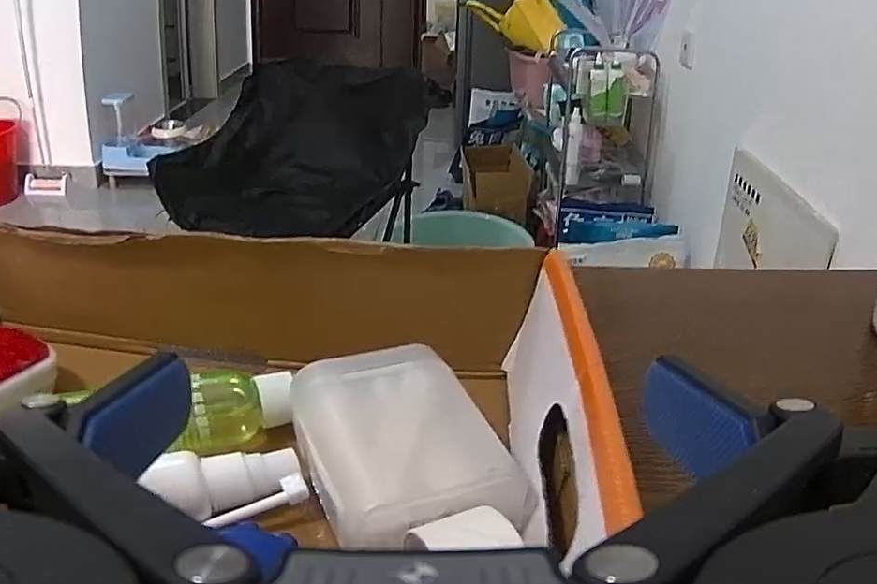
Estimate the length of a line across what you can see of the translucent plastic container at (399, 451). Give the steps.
Physical size ~ 6.8 cm
Edge pixels: (305, 464), (494, 432)
Size in pixels = sqrt((494 - 305)**2 + (464 - 432)**2) = 192 px
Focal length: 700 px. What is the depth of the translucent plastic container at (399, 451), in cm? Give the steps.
Depth = focal length * physical size / size in pixels = 700 * 6.8 / 192 = 24.8 cm
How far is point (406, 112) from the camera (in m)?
1.559
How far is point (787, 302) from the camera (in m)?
0.408
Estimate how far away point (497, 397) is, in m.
0.318
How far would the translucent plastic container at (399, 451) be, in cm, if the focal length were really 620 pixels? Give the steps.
Depth = focal length * physical size / size in pixels = 620 * 6.8 / 192 = 22.0 cm
